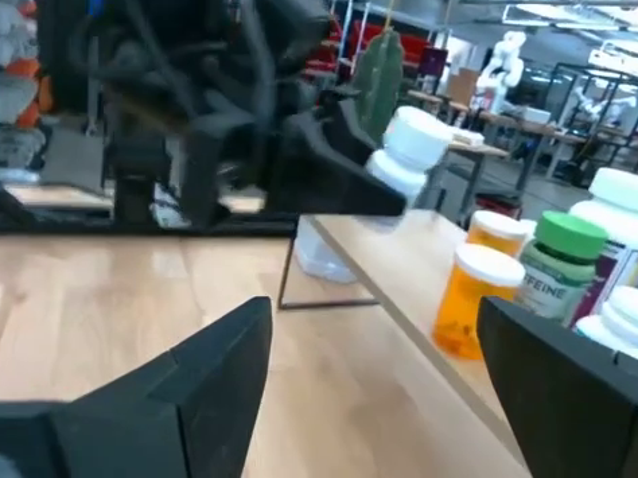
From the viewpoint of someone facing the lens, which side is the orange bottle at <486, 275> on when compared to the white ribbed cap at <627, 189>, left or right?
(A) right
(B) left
(A) right
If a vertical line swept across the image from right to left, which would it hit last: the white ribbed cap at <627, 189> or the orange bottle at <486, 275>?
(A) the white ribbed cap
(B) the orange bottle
(B) the orange bottle
